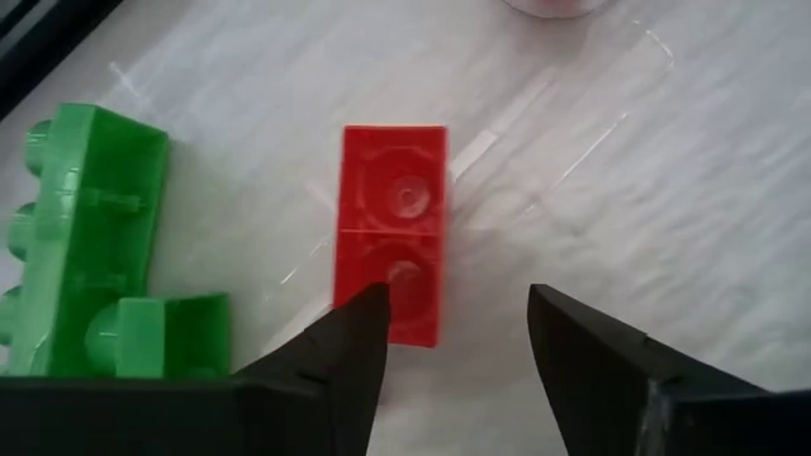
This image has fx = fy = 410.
(1) how far is the hand from the green block at x=88, y=241 at the finger tips
A) 131 millimeters
B) 357 millimeters
C) 589 millimeters
D) 216 millimeters
Solution: A
(2) How far do I shift left or right to line up with the red block at x=394, y=234?
Solution: left: 14 millimeters
(3) How big a vertical shift, in the tool frame, aims the gripper at the red block at x=394, y=234?
Solution: up: 17 millimeters
(4) how far in front of the tool tip is the red block at x=394, y=234, along the approach
Solution: 6 millimeters
